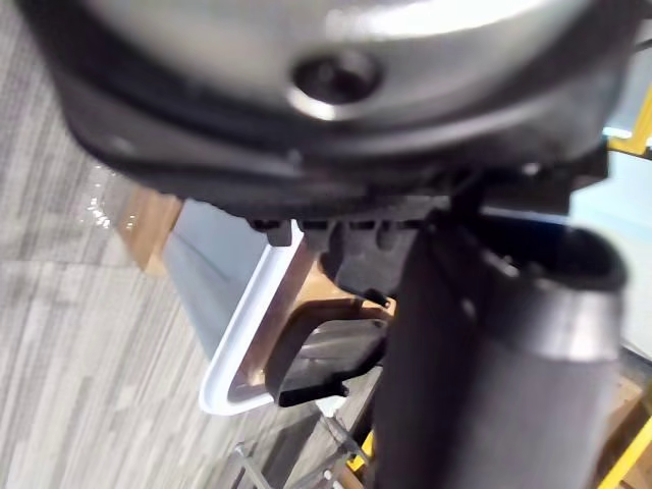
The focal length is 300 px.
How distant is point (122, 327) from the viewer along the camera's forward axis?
892mm

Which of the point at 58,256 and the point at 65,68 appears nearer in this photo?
the point at 65,68

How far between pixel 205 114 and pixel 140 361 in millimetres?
1212

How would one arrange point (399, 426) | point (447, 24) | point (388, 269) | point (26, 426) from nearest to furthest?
point (447, 24), point (399, 426), point (388, 269), point (26, 426)

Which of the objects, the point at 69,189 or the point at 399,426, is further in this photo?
the point at 69,189

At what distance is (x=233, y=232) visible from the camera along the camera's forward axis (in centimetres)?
41.0

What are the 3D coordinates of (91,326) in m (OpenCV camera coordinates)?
(-0.669, 0.178, 0.818)

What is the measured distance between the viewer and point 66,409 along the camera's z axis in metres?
0.896

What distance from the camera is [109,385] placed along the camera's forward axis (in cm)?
97.0

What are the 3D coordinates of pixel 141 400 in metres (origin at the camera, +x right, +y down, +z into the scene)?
(-0.727, 0.515, 1.114)

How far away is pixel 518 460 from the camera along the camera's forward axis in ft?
0.151

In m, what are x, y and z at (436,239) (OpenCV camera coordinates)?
(0.018, -0.004, 0.055)

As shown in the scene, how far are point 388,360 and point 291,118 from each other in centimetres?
5.1

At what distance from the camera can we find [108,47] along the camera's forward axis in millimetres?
38

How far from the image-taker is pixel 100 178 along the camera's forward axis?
2.154ft

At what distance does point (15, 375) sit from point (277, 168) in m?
1.093

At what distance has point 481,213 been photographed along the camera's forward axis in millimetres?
51

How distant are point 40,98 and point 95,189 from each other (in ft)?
0.626

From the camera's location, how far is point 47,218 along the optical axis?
0.623m

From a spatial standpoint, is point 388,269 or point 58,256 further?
point 58,256

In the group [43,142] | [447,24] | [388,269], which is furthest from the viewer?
[43,142]

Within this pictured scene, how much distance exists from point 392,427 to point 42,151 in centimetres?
79.2

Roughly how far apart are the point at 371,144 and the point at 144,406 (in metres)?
1.439
